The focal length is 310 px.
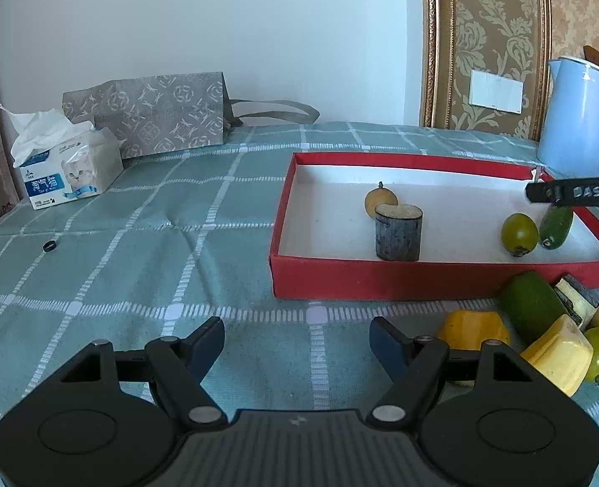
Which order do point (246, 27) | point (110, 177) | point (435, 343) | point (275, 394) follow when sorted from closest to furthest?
point (435, 343)
point (275, 394)
point (110, 177)
point (246, 27)

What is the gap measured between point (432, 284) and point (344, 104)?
0.651 meters

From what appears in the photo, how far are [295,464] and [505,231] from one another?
0.830 ft

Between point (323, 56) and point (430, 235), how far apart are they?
0.593m

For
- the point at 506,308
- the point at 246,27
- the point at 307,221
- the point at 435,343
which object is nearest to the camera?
the point at 435,343

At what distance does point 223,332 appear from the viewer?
0.432 feet

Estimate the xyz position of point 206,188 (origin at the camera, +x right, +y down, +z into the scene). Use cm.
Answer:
(-10.4, -6.2, 34.0)

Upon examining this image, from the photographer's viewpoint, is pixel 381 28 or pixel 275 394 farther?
pixel 381 28

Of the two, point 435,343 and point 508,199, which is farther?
point 508,199

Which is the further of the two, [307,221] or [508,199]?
[508,199]

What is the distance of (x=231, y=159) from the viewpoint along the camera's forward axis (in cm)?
41.4

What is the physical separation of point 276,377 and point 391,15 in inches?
31.24

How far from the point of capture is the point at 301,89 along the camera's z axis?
0.692 metres

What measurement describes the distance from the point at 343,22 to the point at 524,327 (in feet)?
2.392

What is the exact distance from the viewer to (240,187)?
338 millimetres

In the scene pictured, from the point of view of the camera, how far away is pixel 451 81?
23.31 inches

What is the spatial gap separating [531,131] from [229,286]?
0.890 meters

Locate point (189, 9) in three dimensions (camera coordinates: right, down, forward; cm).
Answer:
(-26.0, -55.6, 55.8)

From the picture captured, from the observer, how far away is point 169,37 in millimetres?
592

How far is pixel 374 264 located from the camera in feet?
0.563

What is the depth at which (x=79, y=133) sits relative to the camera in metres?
0.312

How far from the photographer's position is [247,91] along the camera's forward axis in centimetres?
68.8

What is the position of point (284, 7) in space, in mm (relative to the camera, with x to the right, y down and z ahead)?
(-35, -546, 577)
